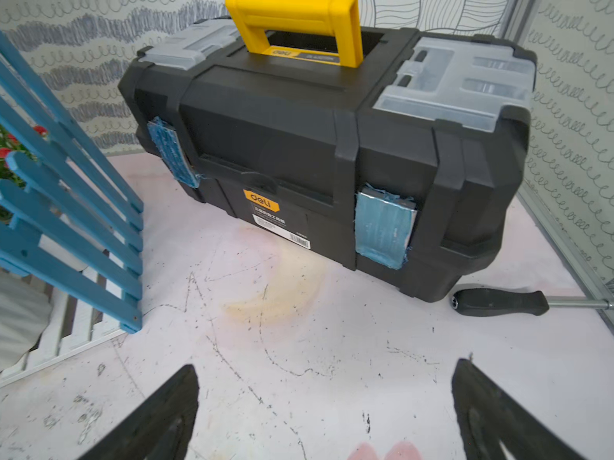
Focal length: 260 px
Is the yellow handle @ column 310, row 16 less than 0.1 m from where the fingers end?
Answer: No.
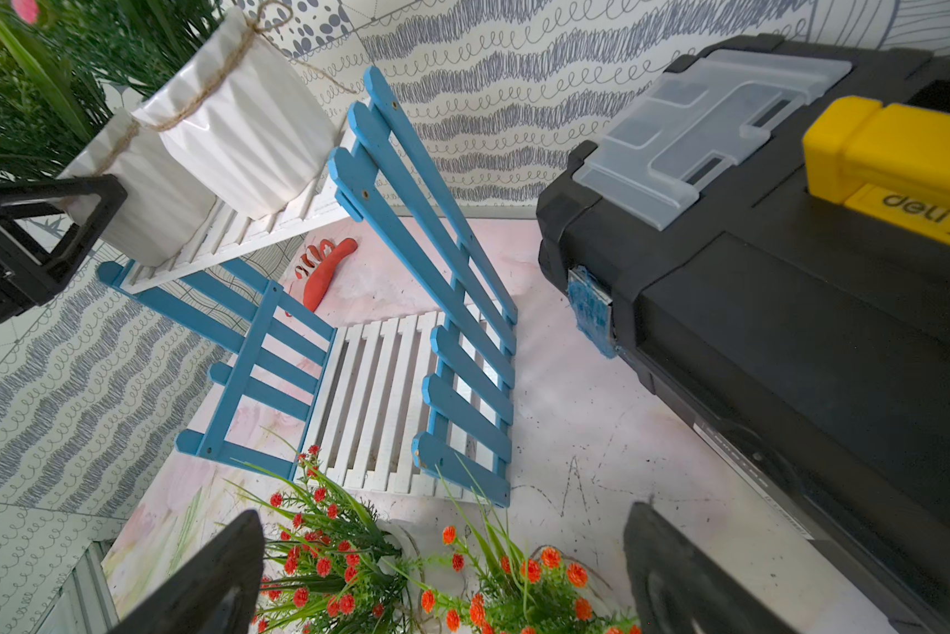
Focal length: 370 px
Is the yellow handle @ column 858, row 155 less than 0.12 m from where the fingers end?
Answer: No.
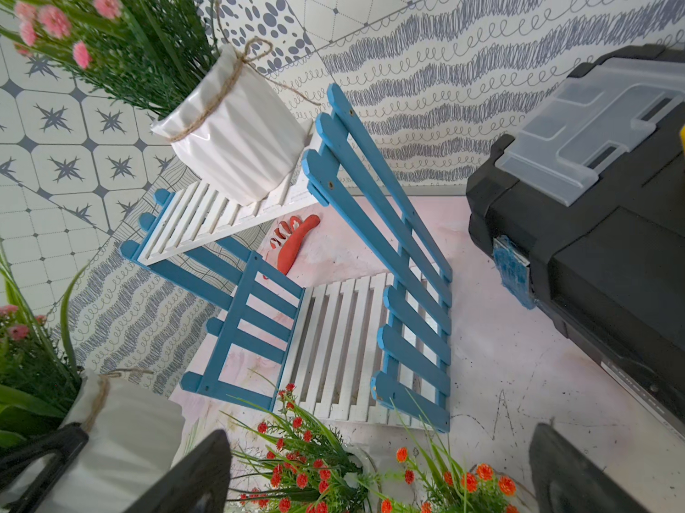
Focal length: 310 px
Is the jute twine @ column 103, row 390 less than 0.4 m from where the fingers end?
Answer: Yes.
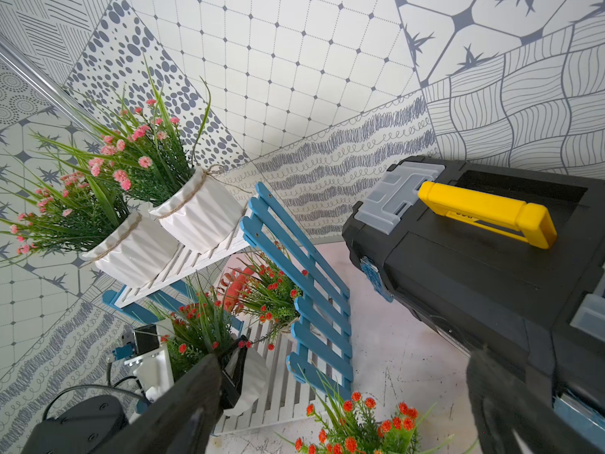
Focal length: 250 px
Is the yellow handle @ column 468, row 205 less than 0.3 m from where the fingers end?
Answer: Yes.
